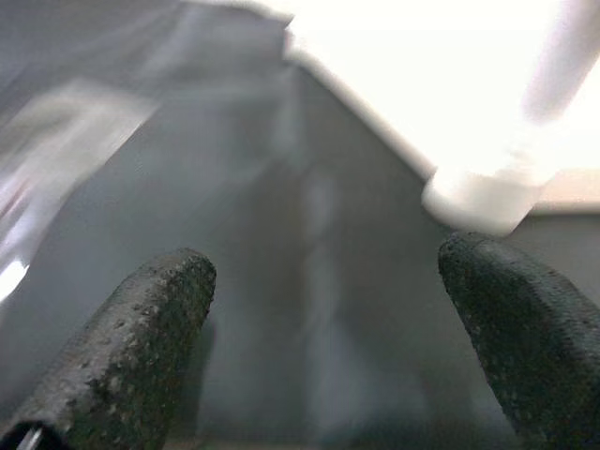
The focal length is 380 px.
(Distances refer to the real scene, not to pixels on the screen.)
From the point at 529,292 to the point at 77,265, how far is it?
0.140 metres

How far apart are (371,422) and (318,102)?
253 mm

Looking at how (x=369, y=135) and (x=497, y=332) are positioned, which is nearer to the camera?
(x=497, y=332)

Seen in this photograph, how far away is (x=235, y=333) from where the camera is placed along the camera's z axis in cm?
12.5

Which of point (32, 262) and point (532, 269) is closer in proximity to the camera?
point (532, 269)

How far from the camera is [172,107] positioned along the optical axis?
25.2cm

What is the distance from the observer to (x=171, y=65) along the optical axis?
0.318 m

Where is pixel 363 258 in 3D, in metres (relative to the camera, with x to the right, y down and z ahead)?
(0.027, 0.016, 0.170)

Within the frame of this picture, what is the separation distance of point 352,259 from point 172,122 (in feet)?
0.475

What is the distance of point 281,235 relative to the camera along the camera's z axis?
169 millimetres

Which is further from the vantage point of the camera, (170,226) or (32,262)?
(170,226)

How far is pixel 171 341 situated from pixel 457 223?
0.180 metres

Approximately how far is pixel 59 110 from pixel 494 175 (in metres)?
0.246

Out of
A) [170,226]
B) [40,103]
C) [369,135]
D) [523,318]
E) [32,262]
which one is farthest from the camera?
[369,135]

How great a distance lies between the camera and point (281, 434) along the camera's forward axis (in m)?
0.106

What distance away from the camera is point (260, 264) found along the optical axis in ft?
0.498

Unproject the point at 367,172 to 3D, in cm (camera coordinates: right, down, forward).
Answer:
(4.0, -3.2, 23.8)

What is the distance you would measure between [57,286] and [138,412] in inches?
3.58

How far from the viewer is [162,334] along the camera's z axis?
67 mm

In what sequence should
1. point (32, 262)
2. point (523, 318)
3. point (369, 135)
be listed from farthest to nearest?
point (369, 135), point (32, 262), point (523, 318)

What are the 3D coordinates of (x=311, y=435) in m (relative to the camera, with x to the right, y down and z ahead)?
(0.002, 0.061, 0.107)

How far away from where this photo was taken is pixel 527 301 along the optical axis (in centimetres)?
6.9

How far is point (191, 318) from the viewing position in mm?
81
